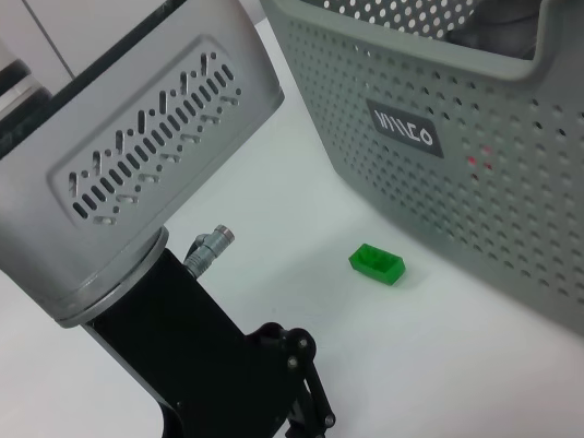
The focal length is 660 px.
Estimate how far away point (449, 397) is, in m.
0.322
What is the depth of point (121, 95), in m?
0.188
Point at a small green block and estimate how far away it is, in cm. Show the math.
Location: (369, 260)
Opposite edges: (353, 254), (402, 274)
Apparent size = √((402 - 353)² + (274 - 254)²) = 53 px
Actual size ≈ 3.4 cm
Distance = focal length · actual size / apparent size = 660 · 3.4 / 53 = 42.3 cm
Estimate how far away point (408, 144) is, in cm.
33.1
